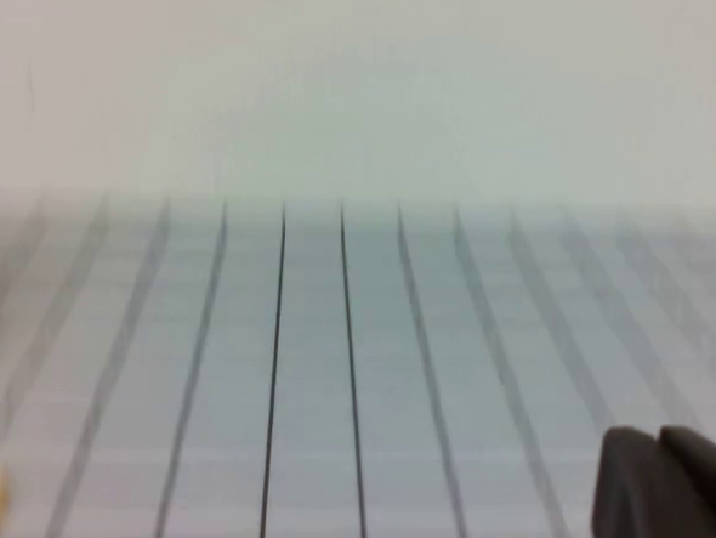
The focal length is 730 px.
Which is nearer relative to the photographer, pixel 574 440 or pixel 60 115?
pixel 574 440

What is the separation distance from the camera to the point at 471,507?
39.2 centimetres

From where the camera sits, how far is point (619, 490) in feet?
0.334

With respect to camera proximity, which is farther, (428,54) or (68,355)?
(428,54)

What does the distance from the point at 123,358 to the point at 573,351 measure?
30.4 cm

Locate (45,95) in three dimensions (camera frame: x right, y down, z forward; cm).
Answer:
(-24.9, -13.8, 59.6)

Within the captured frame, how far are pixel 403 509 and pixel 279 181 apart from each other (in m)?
0.340

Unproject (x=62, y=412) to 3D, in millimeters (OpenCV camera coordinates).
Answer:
(-171, 83, 428)

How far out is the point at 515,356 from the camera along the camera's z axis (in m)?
0.505

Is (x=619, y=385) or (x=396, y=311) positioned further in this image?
(x=396, y=311)

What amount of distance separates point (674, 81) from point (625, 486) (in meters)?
0.604

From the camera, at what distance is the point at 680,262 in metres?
0.634

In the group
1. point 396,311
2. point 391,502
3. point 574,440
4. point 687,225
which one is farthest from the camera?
point 687,225

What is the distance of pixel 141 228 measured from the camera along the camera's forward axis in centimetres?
61.2

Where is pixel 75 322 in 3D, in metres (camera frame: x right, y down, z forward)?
(-0.190, 0.036, 0.500)

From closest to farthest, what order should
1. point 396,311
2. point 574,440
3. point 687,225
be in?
point 574,440
point 396,311
point 687,225

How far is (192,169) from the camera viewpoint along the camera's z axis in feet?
2.074

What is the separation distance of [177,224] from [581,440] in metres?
0.368

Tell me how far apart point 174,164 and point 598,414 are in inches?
15.48

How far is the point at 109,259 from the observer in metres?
0.571

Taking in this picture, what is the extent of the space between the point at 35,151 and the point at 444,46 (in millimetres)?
346

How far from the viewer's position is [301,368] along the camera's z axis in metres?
0.477

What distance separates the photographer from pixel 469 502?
1.293 ft
